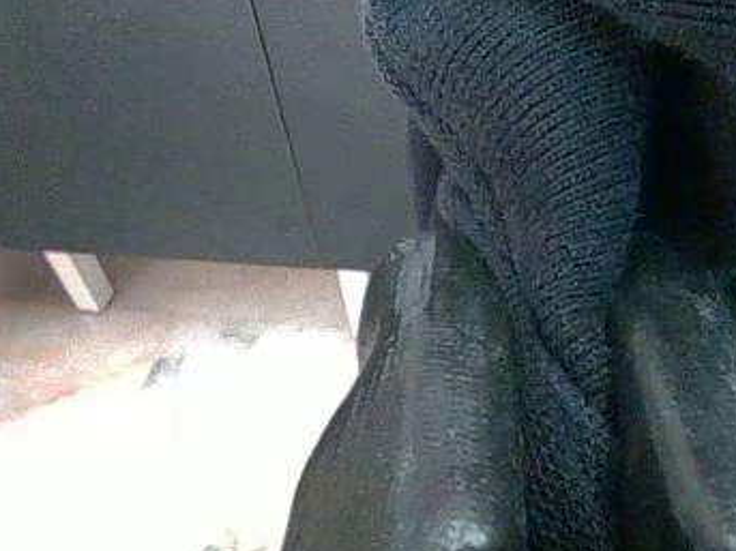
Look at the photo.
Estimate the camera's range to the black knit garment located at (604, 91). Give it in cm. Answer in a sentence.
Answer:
The estimated depth of the black knit garment located at (604, 91) from the camera is 6.7 cm.
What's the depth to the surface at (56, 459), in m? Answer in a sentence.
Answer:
The surface at (56, 459) lies at roughly 1.031 m from the camera.
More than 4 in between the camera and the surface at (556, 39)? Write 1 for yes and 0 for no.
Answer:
0
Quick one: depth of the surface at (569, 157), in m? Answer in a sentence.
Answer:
In camera coordinates, the surface at (569, 157) has a depth of 0.069 m.
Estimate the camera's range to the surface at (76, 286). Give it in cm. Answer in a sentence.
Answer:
Looking through the camera, the surface at (76, 286) is about 113.2 cm away.
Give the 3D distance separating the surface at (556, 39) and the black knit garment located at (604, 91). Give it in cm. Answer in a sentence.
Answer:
The estimated distance from the black knit garment located at (604, 91) to the surface at (556, 39) is 0.6 cm.
